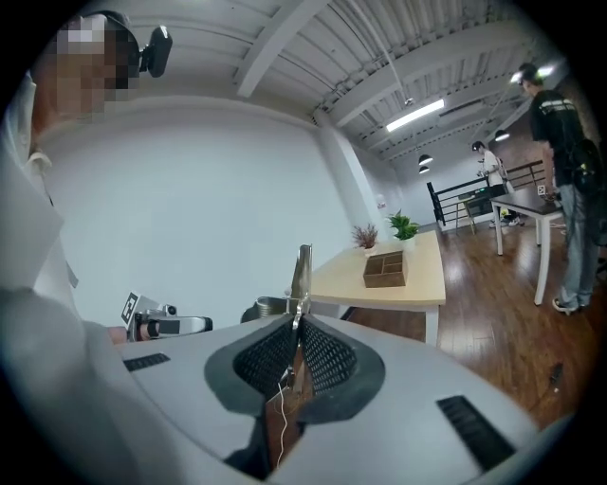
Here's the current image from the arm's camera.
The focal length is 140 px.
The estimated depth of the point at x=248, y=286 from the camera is 37 inches.
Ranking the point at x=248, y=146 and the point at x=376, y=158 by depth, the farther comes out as the point at x=376, y=158.
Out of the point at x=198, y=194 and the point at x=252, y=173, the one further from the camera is the point at x=252, y=173.
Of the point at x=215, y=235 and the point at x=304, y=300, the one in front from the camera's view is the point at x=304, y=300.
